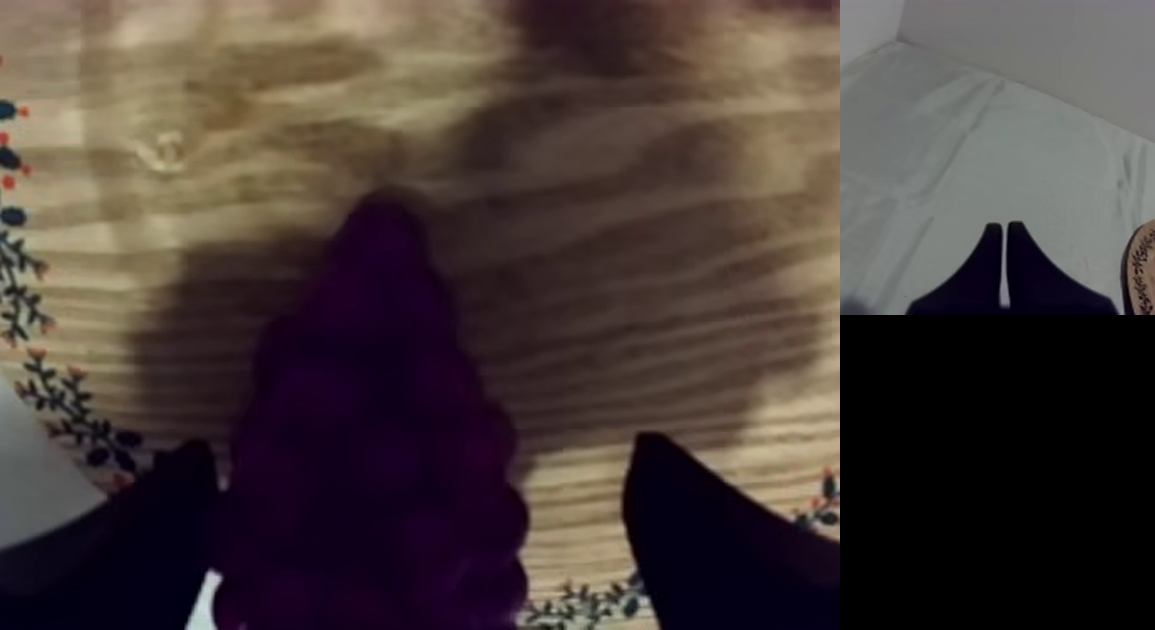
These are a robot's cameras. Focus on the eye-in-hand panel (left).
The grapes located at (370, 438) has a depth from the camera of 10.1 centimeters.
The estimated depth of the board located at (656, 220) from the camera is 12.7 centimeters.
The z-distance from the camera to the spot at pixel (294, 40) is 11.6 centimeters.
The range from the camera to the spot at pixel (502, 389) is 14.3 centimeters.
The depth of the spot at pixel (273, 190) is 12.8 centimeters.
